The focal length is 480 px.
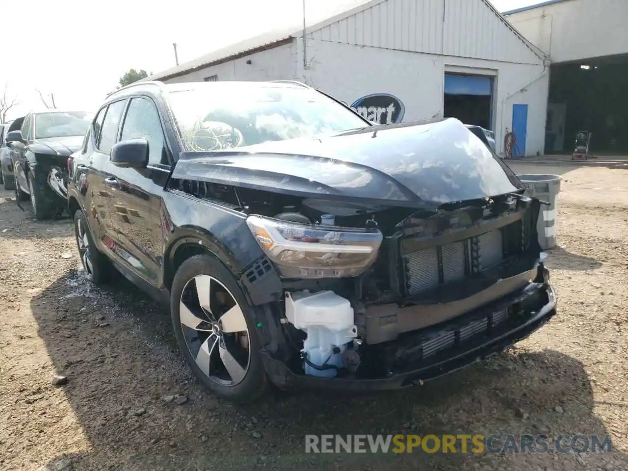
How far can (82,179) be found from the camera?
14.6 feet

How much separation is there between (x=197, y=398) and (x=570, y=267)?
386 centimetres

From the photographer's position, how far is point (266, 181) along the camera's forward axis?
2328 mm

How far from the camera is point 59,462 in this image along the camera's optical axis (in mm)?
2295

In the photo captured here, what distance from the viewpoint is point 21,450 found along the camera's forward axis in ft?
7.91

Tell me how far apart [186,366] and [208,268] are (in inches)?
40.3

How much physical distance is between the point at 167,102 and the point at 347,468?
2476 mm

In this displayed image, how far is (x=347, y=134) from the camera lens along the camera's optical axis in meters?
3.20

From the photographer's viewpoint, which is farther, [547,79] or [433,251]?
[547,79]

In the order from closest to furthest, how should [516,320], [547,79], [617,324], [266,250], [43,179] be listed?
1. [266,250]
2. [516,320]
3. [617,324]
4. [43,179]
5. [547,79]

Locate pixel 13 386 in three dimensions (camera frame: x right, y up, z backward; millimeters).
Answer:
(-1870, -941, -3006)

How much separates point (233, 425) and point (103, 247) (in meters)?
2.35

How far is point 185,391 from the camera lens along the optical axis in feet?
9.34

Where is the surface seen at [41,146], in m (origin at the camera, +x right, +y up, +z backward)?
(-4.44, 1.45, -7.86)

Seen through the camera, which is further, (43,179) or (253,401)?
(43,179)

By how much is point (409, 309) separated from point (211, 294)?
103cm

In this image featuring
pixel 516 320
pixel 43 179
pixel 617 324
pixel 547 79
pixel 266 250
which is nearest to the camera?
pixel 266 250

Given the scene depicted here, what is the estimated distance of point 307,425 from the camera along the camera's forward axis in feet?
8.14

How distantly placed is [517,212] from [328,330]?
1292mm

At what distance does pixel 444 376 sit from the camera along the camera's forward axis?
216 centimetres

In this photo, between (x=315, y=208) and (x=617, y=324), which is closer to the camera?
(x=315, y=208)

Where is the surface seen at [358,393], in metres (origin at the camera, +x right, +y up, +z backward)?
(0.19, -0.67, -2.06)

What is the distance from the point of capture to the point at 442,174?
2342mm
